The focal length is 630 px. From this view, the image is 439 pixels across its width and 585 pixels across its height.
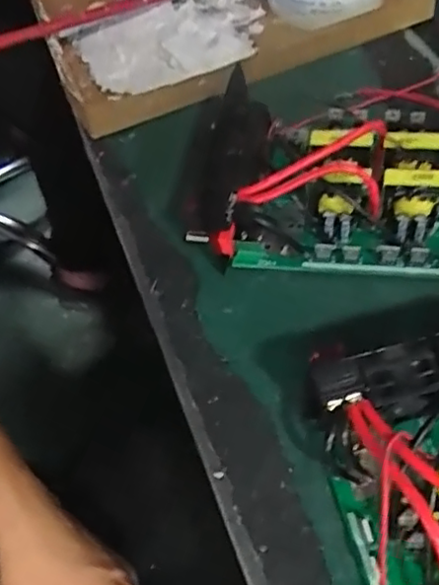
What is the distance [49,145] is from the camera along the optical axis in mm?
1203

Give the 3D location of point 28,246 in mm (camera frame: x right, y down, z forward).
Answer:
(-389, -94, 1327)

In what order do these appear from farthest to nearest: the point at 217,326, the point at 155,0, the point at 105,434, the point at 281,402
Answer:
the point at 105,434 → the point at 155,0 → the point at 217,326 → the point at 281,402

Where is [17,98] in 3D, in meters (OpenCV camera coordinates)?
(-0.363, -0.351, 1.177)

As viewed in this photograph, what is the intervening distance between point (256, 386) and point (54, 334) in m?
1.023

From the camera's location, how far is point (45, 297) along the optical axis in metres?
1.331

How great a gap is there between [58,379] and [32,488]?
0.932 metres

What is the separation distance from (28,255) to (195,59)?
2.971 feet

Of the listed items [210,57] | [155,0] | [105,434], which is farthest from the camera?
[105,434]

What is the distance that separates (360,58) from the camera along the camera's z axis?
0.519 meters

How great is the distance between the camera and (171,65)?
53.1 centimetres

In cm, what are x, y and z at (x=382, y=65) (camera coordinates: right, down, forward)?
(13.6, -19.0, 51.5)

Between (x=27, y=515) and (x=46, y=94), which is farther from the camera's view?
(x=46, y=94)

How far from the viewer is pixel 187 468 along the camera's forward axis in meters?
1.225

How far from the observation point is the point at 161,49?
21.54 inches

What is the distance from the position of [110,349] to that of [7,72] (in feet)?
1.780

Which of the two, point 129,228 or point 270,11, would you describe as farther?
point 270,11

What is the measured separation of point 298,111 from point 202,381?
20.6cm

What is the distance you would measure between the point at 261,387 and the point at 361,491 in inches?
3.35

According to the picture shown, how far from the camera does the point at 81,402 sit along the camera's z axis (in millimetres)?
1277

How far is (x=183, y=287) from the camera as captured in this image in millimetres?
419

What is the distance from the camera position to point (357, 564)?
0.302 metres

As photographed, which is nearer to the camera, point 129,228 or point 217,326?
point 217,326
